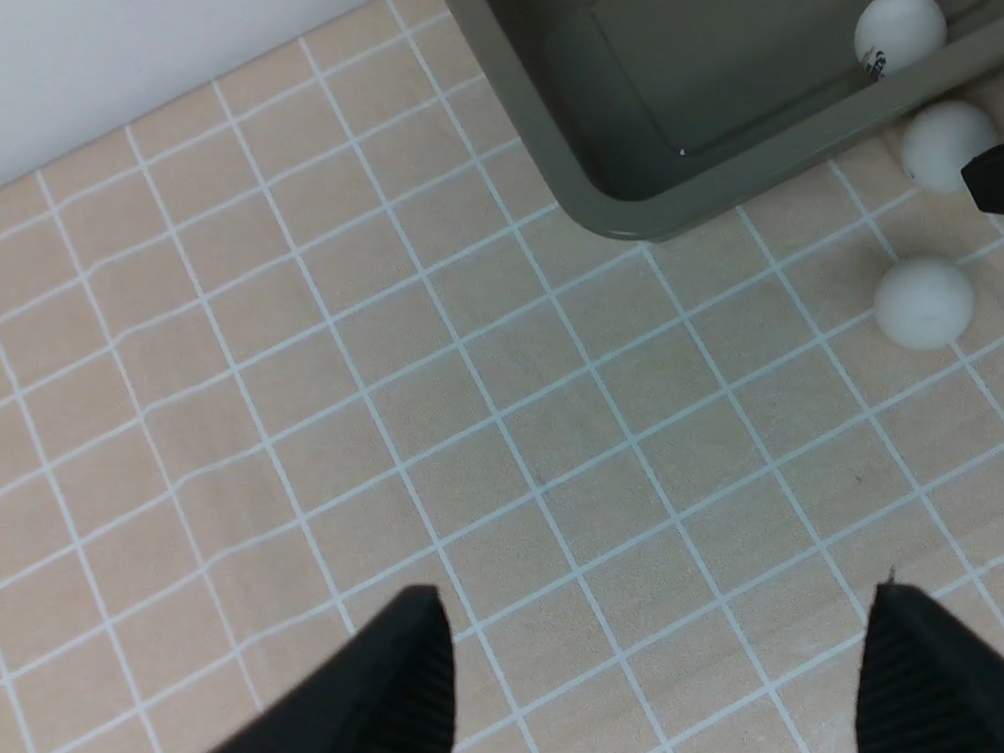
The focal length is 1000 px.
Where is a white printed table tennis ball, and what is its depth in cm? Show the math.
Position in the image: (925, 287)
Edges: (874, 303), (973, 303)
Apparent size = 973 - 874 = 99 px
True size ≈ 3.9 cm
Distance = focal length * true size / apparent size = 1000 * 3.9 / 99 = 39.4 cm
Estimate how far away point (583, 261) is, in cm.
46.1
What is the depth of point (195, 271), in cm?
47.4
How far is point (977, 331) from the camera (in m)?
0.439
